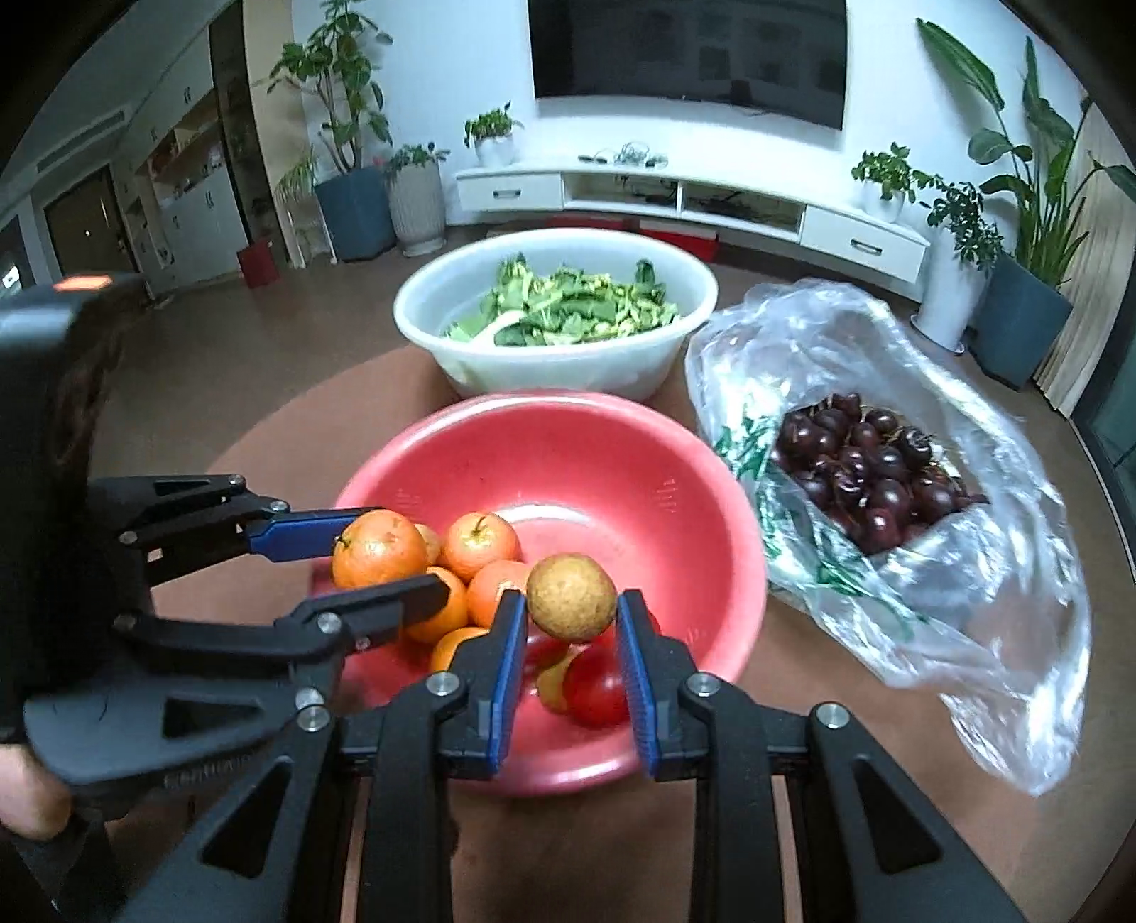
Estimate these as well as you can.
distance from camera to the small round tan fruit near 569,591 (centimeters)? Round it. 11 cm
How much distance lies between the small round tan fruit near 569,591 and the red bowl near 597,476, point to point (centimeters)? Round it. 13 cm
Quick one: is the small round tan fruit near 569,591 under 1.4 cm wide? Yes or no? no
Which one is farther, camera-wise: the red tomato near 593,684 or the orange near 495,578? the orange
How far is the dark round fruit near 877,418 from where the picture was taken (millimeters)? 267 mm
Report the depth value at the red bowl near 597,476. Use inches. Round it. 9 in
